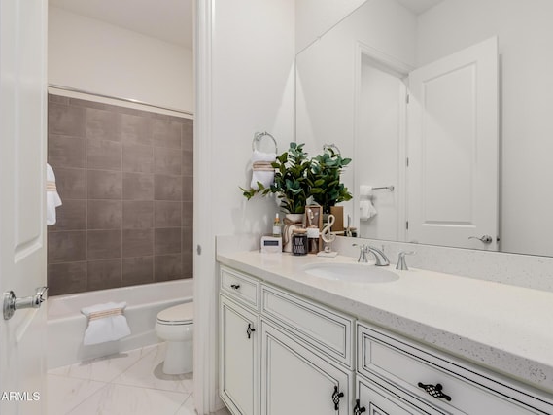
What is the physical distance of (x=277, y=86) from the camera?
187 centimetres

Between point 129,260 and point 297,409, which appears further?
point 129,260

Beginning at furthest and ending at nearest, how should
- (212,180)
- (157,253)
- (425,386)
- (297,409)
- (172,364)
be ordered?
(157,253) > (172,364) > (212,180) > (297,409) > (425,386)

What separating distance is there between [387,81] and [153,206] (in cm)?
238

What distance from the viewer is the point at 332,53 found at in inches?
67.1

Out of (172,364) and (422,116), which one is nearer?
(422,116)

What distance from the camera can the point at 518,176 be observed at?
3.11ft

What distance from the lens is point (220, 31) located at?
5.36 feet

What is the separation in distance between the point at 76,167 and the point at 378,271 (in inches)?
101

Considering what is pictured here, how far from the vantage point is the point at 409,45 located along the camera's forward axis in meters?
1.27

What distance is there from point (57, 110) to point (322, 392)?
282 cm

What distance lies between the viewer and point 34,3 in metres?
0.95

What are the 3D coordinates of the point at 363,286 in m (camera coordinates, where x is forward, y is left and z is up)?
(0.92, -0.28, -0.25)

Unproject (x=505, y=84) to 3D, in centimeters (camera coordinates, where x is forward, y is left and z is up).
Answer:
(98, -77, 42)

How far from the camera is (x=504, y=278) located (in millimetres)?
949

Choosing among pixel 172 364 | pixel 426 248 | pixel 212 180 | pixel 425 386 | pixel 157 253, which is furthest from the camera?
pixel 157 253

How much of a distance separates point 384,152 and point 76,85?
256 cm

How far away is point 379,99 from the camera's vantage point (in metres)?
1.43

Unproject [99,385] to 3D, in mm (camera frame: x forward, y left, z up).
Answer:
(1825, 1076, -1084)

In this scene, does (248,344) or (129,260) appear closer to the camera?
(248,344)

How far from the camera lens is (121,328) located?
219cm

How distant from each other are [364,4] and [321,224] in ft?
3.78

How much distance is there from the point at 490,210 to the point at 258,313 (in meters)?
0.96
